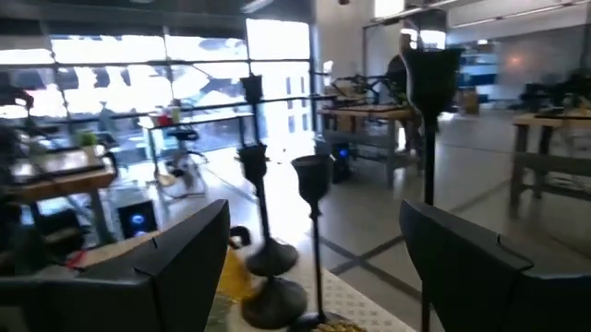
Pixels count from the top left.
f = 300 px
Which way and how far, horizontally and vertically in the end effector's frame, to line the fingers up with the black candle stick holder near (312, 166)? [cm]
0.6 to the right, 4.3 down

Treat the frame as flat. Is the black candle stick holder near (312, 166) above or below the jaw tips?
above

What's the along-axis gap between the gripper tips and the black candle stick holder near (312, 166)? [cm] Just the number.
16.2

